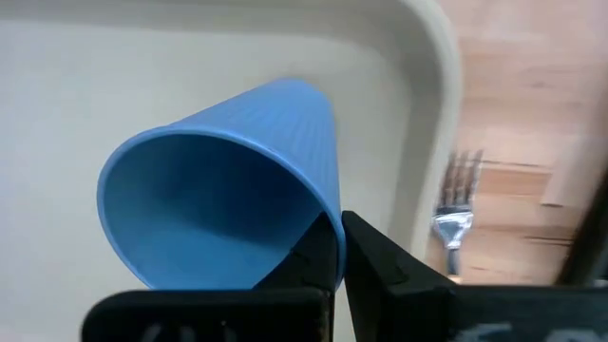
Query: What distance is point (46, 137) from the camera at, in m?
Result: 0.231 m
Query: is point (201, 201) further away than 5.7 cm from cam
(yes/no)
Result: Yes
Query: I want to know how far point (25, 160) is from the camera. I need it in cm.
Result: 24.2 cm
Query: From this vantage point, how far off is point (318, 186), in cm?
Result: 8.5 cm
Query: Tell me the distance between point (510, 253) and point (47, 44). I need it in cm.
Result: 34.1 cm
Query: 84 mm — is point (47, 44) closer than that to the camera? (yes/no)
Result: No
